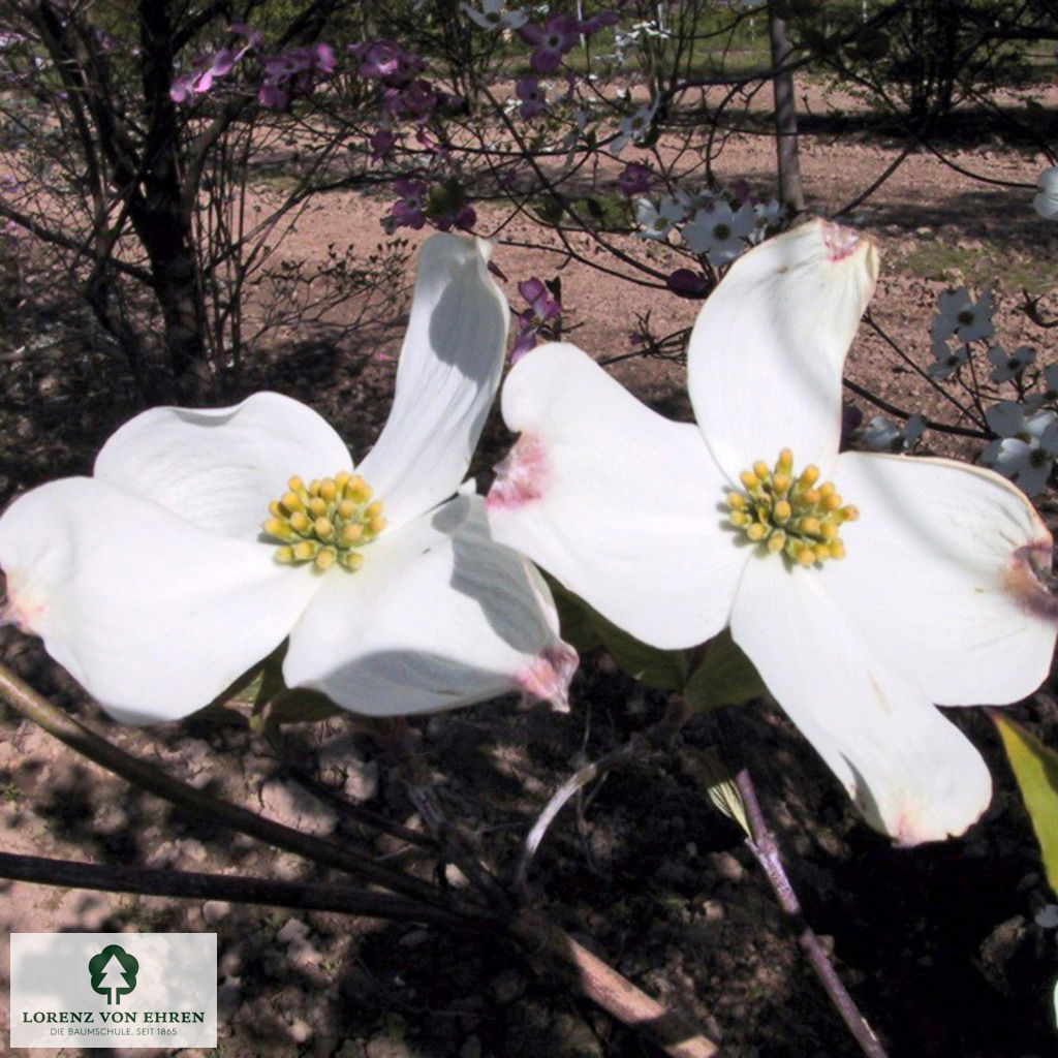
Would you say the point at <134, 537> lies more than 500 mm from where the camera is?
No.
Which is closer: the thin twig at <592, 774>, the flower center at <790, 511>?
The flower center.
quick q: the green leaf at <618, 644> under 400 mm from the cam?
Yes.
Give me the depth of the point at <794, 278>.
~224 mm.
What's the camera's distance to the point at <585, 534>?
~199 mm.
What's the distance from my viewpoint to the point at <733, 311>?
~222 mm.
dist the flower center at <790, 511> to the thin twig at <592, 774>?
~60 mm.
